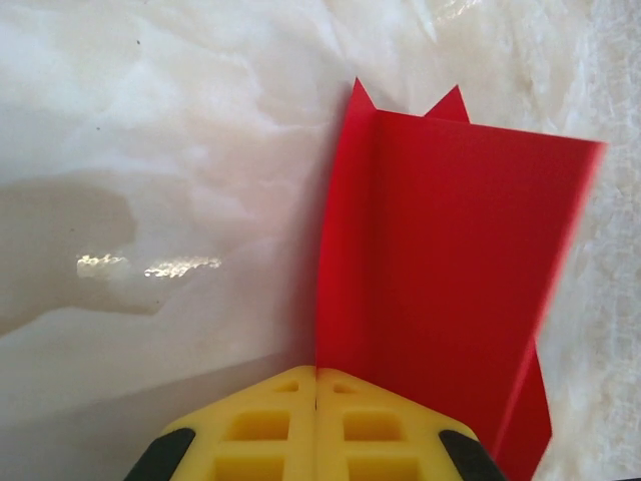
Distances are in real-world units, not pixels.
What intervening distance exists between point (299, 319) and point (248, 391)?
0.029 metres

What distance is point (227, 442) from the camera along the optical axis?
2.40 inches

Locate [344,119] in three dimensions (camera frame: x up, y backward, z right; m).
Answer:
(0.036, -0.115, 0.009)

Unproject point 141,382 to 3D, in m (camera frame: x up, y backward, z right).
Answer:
(-0.028, -0.078, -0.034)

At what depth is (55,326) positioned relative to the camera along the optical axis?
69 millimetres

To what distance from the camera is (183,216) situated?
84 millimetres

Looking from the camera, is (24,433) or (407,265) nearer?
(24,433)

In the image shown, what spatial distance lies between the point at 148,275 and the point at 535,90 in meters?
0.210

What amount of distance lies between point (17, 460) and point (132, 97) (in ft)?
0.223

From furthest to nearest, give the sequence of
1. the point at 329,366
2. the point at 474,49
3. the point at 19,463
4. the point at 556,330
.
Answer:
the point at 556,330, the point at 474,49, the point at 329,366, the point at 19,463

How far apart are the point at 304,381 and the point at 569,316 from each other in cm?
20.7

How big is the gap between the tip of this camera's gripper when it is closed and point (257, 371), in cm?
1.5

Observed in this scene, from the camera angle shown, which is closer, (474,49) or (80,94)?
(80,94)

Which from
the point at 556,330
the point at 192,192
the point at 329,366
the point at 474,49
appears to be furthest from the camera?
the point at 556,330

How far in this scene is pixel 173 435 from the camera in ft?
0.205

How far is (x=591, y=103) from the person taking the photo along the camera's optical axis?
25.8 cm

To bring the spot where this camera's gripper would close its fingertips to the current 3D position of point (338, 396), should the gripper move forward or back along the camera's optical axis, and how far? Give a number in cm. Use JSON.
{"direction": "back", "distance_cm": 1.8}

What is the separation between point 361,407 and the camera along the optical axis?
0.236ft

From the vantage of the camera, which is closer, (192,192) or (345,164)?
(192,192)

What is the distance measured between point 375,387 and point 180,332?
4.2 centimetres

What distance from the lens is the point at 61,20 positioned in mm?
70

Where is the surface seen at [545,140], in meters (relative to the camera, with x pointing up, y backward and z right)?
(0.022, -0.085, 0.050)

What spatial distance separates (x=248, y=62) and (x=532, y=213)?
0.246ft

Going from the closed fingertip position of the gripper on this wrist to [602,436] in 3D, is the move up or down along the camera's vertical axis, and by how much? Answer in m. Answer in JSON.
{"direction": "down", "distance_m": 0.093}

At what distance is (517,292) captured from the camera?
0.294ft

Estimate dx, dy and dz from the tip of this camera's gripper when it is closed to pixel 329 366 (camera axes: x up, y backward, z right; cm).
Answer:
(0.1, -1.2, 0.3)

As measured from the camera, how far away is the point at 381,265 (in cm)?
11.5
